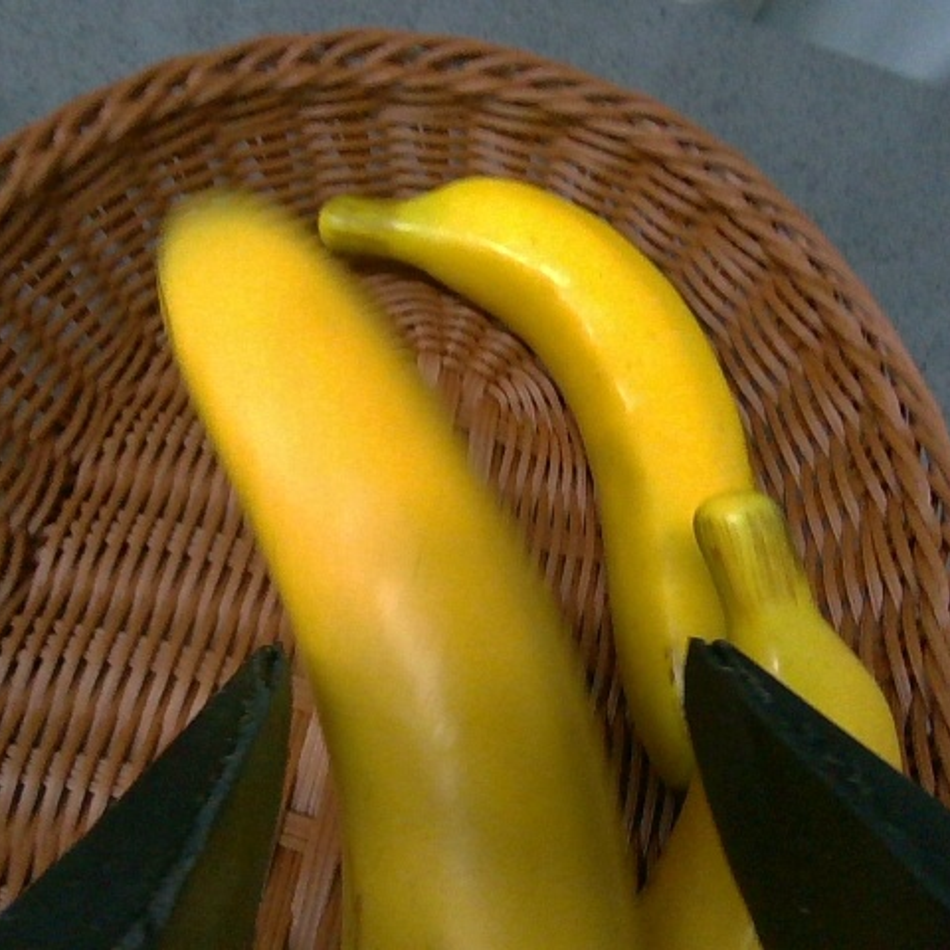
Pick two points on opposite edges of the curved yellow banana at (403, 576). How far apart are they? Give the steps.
Real span ~ 4.2 cm
Edges: (288, 610), (522, 543)
Span in pixels = sqrt((522 - 288)**2 + (610 - 543)**2) = 243 px
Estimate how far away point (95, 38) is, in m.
0.304
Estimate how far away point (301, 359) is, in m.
0.139
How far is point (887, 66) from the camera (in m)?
0.391
